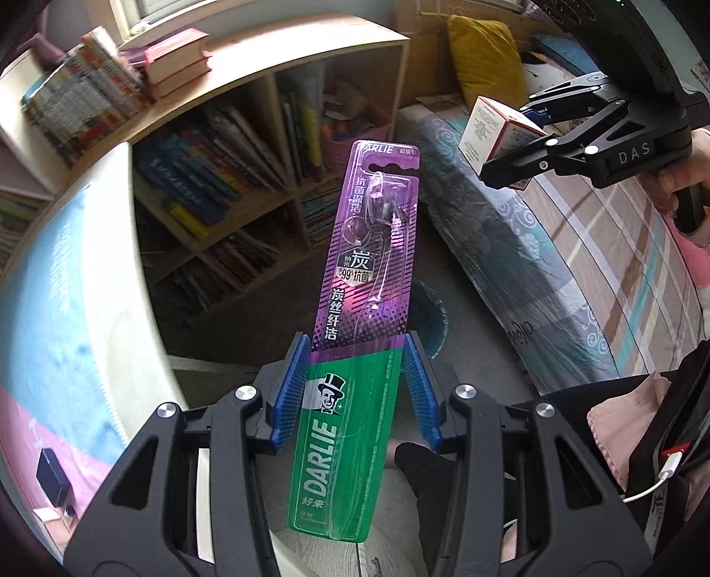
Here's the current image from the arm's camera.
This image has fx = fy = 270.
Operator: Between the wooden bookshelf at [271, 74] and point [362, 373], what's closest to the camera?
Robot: point [362, 373]
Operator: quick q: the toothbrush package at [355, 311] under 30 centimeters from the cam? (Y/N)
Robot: Y
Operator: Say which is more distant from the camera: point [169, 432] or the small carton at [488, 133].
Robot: small carton at [488, 133]
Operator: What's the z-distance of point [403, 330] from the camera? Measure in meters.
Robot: 0.119
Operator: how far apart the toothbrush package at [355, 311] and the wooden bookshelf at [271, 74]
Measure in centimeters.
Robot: 41.6
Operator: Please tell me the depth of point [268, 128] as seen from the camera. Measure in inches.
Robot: 18.0
